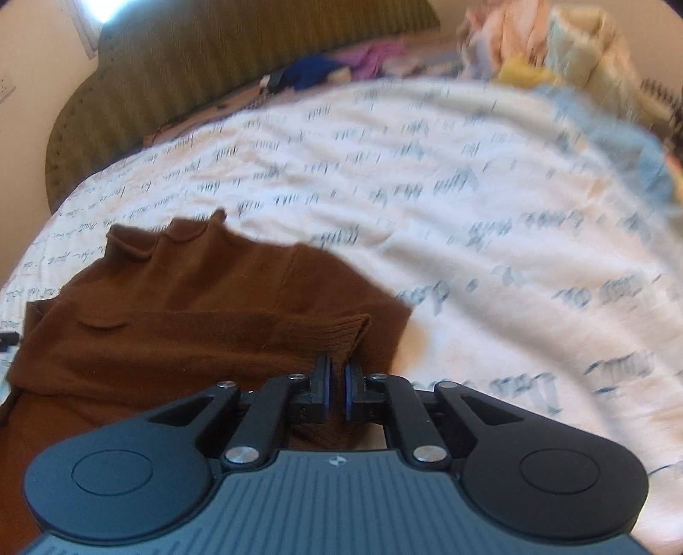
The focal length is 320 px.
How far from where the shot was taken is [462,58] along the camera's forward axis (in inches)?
25.10

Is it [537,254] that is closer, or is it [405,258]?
[537,254]

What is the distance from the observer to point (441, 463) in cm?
5.3

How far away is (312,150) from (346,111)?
97 mm

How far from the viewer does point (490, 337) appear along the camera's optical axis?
0.165 metres

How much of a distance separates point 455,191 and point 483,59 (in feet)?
1.580

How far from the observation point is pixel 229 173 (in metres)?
0.382

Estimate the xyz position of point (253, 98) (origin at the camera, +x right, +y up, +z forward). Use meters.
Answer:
(-0.261, 0.580, 0.830)

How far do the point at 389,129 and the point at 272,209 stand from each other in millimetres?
175

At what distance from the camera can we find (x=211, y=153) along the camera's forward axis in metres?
0.412

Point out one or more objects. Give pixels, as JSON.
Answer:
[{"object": "plain rust-brown knit sweater", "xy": [205, 307]}]

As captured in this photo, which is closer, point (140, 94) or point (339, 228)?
point (339, 228)

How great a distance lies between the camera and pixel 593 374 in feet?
0.407

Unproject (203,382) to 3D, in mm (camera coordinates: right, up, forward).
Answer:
(-80, -56, 170)

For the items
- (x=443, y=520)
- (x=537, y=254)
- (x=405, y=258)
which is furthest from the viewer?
(x=405, y=258)

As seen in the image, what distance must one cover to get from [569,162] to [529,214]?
9.8cm

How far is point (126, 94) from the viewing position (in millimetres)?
733

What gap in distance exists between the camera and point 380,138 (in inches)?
13.33
